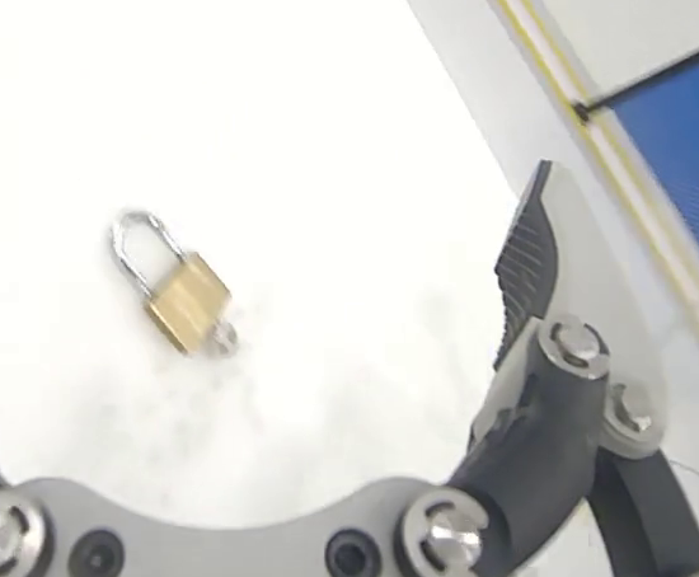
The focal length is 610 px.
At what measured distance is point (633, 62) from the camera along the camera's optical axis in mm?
2731

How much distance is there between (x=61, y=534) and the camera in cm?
6.5

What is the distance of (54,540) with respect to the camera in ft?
0.21

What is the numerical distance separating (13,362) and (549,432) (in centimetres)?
24.4

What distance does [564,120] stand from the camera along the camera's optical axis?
117.48 inches

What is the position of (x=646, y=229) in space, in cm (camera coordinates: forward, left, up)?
(312.0, -139.0, 29.0)

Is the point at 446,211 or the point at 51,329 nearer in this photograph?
the point at 51,329

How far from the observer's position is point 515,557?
7.4 cm

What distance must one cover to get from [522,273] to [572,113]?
3186 millimetres

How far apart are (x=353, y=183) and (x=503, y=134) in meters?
2.15

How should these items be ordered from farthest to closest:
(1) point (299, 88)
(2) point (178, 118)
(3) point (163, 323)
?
1. (1) point (299, 88)
2. (2) point (178, 118)
3. (3) point (163, 323)

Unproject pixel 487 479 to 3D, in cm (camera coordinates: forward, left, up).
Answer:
(8.0, -1.5, -2.1)

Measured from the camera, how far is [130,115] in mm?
331

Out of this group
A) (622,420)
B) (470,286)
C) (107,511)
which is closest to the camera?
(107,511)

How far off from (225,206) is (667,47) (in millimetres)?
2843

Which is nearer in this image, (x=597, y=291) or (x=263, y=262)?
(x=597, y=291)

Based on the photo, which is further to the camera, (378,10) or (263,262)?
(378,10)

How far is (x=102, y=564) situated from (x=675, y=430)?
2932mm

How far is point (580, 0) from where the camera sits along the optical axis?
2683 mm

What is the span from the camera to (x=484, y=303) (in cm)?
57.8

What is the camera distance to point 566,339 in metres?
0.09

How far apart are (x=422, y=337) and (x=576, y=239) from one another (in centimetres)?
38.7

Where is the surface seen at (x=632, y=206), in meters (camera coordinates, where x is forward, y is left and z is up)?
(3.096, -1.329, 0.396)
